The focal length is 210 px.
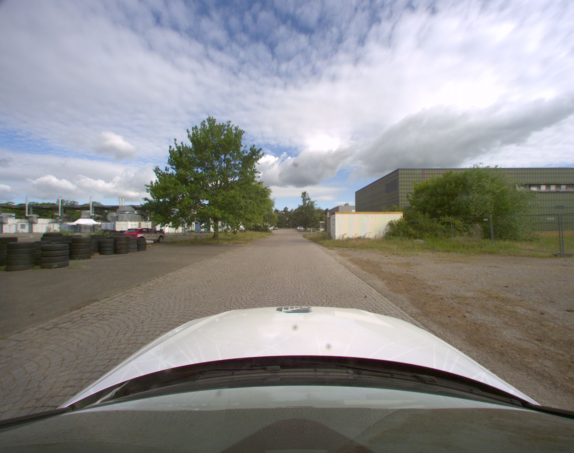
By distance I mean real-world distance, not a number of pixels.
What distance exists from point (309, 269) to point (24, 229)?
274ft

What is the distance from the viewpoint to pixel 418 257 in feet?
33.0

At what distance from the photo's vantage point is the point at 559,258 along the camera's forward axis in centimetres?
928

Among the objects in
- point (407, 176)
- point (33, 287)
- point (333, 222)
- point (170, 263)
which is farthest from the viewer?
point (407, 176)

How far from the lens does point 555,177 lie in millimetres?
33345

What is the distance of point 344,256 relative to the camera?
35.8ft

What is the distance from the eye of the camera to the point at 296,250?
559 inches

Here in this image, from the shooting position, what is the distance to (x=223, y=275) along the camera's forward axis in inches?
270

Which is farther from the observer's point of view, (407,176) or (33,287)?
(407,176)

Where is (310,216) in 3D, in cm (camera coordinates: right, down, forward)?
(654, -292, 7210)

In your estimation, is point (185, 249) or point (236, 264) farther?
point (185, 249)

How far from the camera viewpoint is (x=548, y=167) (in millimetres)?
33351

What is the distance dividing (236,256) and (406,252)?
922cm

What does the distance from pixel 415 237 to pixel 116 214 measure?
67.5 metres

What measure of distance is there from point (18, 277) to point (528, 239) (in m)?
28.8

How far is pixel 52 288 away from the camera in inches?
211

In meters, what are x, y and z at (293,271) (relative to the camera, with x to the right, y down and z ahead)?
(0.10, 1.59, 7.47)

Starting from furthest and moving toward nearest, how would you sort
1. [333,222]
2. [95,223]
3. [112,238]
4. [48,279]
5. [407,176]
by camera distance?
[95,223] > [407,176] > [333,222] > [112,238] > [48,279]

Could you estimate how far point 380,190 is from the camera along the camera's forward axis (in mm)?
40739

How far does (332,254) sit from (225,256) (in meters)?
5.75

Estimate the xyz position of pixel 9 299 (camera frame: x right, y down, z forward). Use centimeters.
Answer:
(-598, 155, 456)

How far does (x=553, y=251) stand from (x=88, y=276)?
18.8 metres
